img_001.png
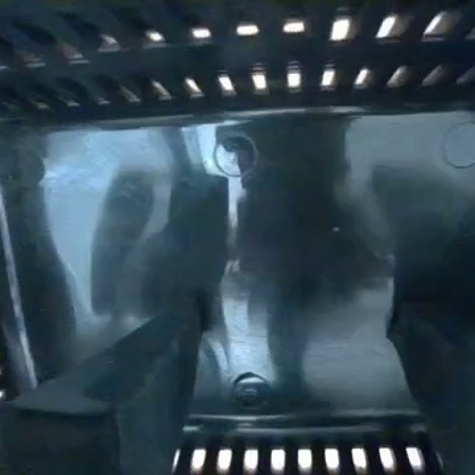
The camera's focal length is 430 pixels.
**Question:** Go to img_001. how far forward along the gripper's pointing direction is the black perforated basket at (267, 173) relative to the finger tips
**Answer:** Around 10 millimetres.

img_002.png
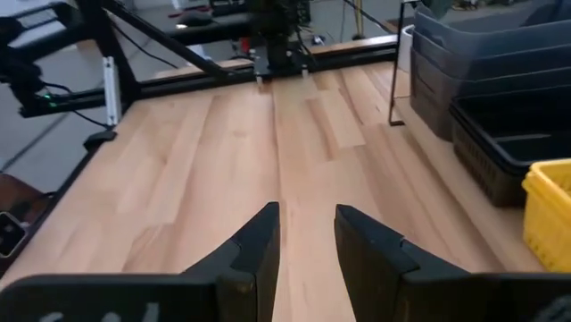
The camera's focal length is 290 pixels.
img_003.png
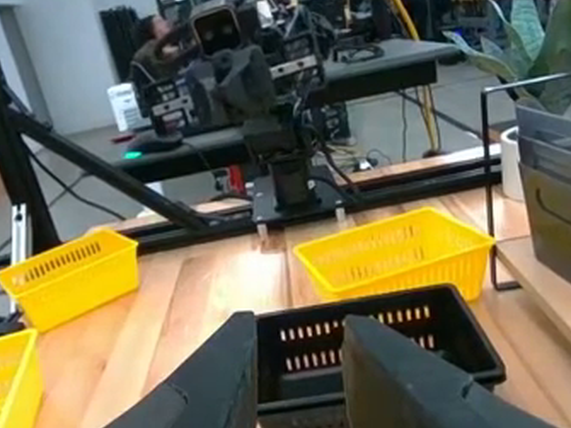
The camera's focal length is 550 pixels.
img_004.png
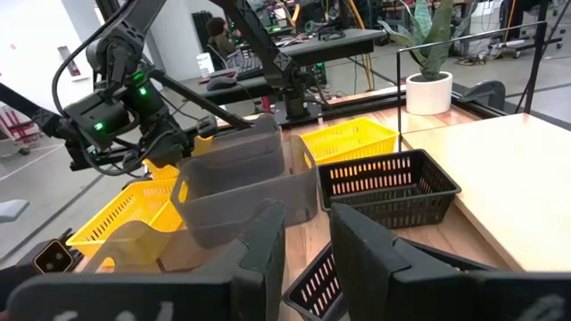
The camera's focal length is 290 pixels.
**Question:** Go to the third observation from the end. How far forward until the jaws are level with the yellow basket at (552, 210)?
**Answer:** Around 67 millimetres.

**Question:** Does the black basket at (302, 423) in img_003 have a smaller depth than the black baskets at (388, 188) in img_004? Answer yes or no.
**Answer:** Yes.

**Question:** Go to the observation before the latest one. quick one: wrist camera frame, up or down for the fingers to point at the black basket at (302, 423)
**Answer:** Down.

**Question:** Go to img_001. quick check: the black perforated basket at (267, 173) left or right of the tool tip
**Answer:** Left.

